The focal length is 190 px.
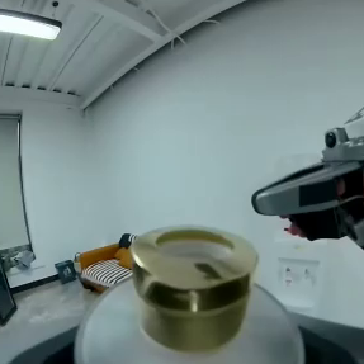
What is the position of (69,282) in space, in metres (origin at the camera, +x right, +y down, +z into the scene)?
(-1.748, 1.468, 2.407)

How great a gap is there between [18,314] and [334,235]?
2880mm

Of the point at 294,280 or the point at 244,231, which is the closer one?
the point at 294,280

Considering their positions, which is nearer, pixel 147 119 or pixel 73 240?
pixel 147 119

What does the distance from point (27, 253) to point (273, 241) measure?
3253mm

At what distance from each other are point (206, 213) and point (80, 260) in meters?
1.654

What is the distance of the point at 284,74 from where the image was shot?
129.5cm

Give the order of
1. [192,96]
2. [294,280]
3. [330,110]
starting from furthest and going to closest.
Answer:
[192,96], [330,110], [294,280]

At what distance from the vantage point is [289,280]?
3.218 ft

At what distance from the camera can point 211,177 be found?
1.721 meters

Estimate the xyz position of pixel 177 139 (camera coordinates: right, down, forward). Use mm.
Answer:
(-52, -429, 1965)

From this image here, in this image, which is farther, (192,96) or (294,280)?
(192,96)

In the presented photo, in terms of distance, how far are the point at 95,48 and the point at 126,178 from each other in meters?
1.685

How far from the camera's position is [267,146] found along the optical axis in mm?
1405

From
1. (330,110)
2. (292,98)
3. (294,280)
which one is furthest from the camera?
(292,98)

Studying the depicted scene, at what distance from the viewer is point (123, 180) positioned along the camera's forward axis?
2569mm

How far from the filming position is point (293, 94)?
4.153ft

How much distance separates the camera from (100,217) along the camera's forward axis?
306.4 centimetres

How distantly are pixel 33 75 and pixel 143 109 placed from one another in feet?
5.677

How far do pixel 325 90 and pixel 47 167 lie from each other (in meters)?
3.511

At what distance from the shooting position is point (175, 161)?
6.489ft

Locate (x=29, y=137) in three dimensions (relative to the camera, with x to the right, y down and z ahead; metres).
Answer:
(-2.328, -0.769, 2.542)

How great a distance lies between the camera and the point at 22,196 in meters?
2.465
